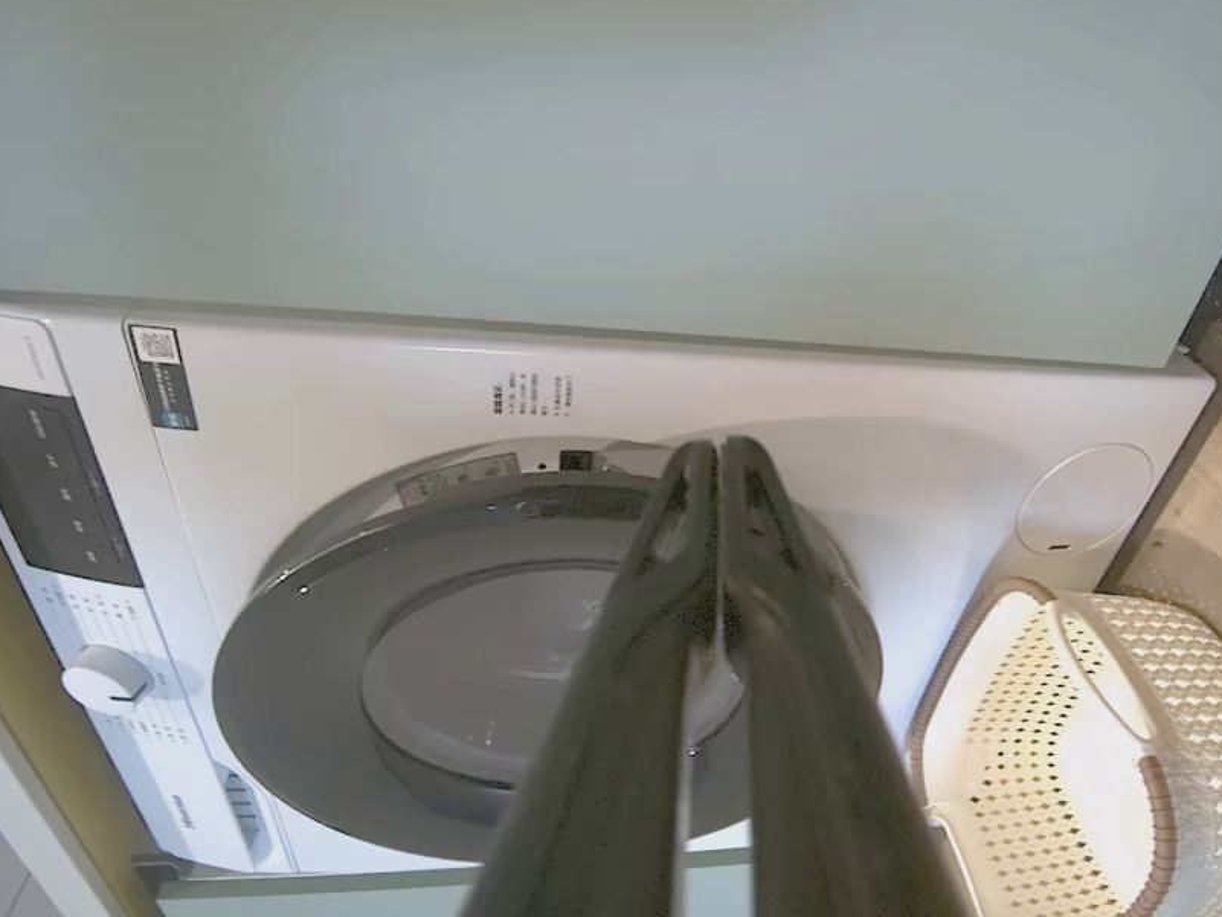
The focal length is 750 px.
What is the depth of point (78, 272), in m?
0.357
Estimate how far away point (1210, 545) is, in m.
0.543
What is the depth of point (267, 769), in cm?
53.0
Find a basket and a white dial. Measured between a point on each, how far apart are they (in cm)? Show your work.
Basket: at (1085, 815), depth ≈ 63.7 cm
White dial: at (109, 678), depth ≈ 50.4 cm
Offset across the image ≈ 76.4 cm
Depth offset = 63.7 - 50.4 = 13.3 cm
Distance = sqrt(offset across the image^2 + depth offset^2) = sqrt(76.4^2 + 13.3^2) = 77.5 cm
